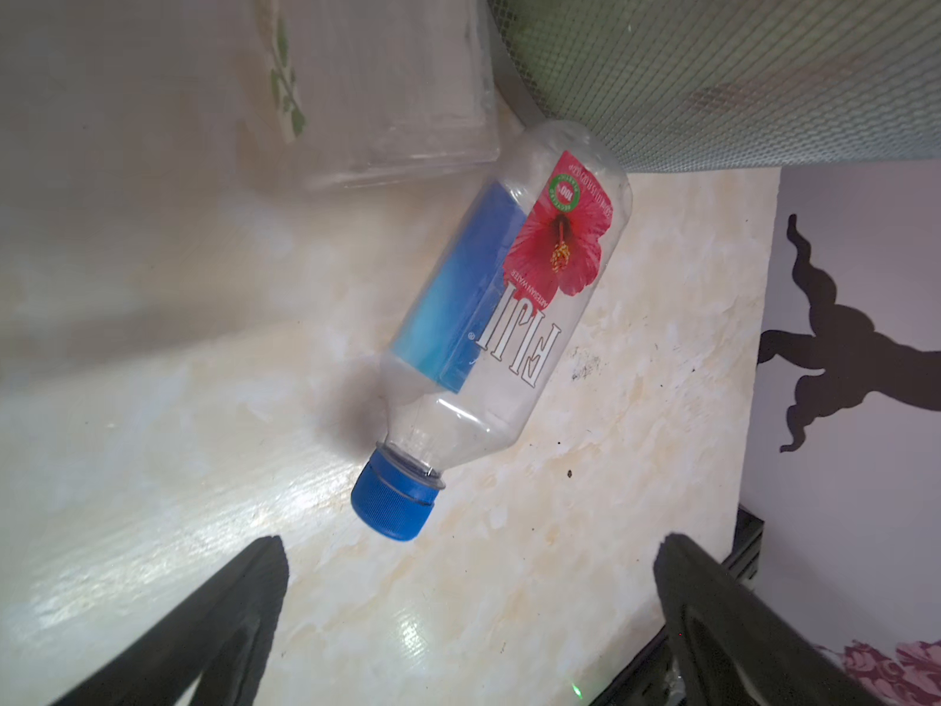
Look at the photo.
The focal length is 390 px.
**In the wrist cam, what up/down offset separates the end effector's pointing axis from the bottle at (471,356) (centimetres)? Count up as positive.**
+2.2

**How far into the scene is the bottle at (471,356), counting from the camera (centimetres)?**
13.3

